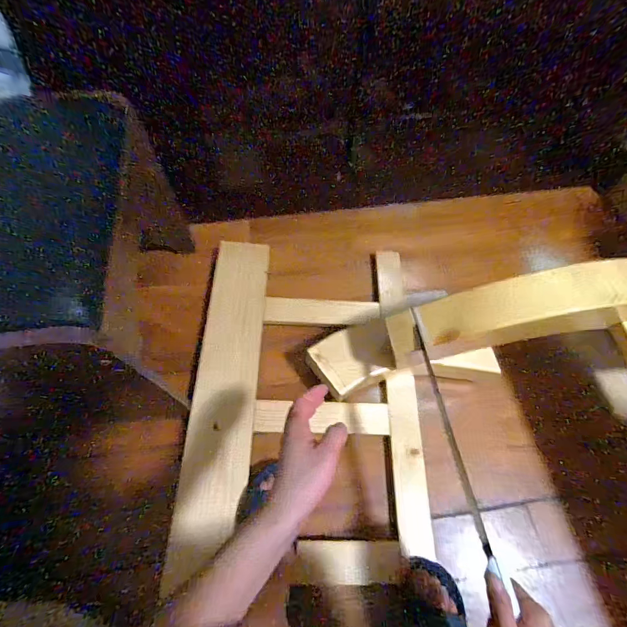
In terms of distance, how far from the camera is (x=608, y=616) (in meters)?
0.55

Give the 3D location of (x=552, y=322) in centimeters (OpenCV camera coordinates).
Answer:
(44.4, 1.6, 64.0)

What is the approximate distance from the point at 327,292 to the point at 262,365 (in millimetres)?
251

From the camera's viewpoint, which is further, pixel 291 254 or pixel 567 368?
pixel 291 254

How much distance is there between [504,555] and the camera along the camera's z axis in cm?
58.4

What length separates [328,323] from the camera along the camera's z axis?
76.0cm

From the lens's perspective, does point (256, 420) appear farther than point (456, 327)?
No

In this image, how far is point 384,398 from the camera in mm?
686

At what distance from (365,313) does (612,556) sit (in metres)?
0.57

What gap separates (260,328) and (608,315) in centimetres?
61.3

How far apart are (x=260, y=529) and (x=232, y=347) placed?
42.9 cm

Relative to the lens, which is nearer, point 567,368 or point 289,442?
point 289,442

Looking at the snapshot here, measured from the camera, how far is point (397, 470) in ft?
2.02

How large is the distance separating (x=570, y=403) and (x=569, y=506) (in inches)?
7.20

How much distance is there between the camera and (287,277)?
817 millimetres

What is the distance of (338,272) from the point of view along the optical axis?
2.755 feet

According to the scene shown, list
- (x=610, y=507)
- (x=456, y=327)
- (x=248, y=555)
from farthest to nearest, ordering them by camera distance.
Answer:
(x=456, y=327) > (x=610, y=507) > (x=248, y=555)

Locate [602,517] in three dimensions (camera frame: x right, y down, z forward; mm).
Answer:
(477, 338, 570)

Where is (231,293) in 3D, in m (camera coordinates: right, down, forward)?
(-0.181, -0.045, 0.761)

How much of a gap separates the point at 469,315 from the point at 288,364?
41.5 centimetres

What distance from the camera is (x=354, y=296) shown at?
83.5 cm

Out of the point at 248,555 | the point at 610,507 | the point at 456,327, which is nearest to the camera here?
the point at 248,555

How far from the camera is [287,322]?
0.74 meters
